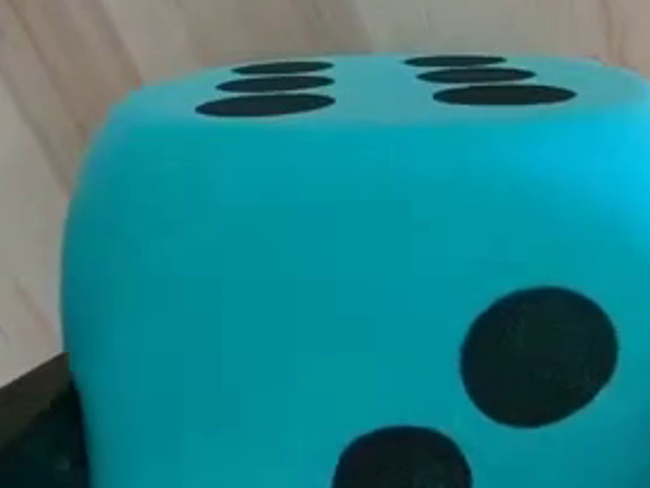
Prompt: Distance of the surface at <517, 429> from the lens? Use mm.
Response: Around 82 mm.

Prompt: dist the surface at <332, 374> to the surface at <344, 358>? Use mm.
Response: Just about 2 mm.

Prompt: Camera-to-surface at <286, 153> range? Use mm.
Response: Roughly 75 mm from the viewpoint.

